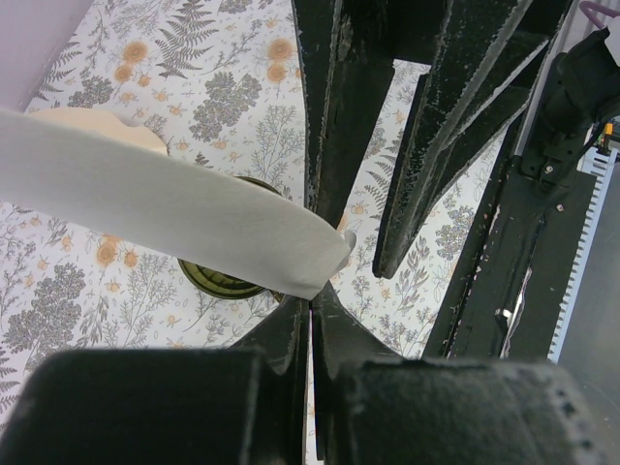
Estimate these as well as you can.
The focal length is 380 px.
* **nearer to lens (the spot at pixel (215,181) / the floral desk seen at (233,97)):** The spot at pixel (215,181).
* **nearer of the spot at pixel (109,387) and the dark green ribbed dripper seen at (218,283):** The spot at pixel (109,387).
* **camera-to-spot at pixel (144,92) distance:** 59.5 cm.
* **the spot at pixel (109,387) to the floral desk seen at (233,97) straight line:** 60.3 cm.
* **the spot at pixel (296,110) observed depth:** 56.9 cm.
* **the spot at pixel (583,155) depth (from camera):** 51.0 cm.
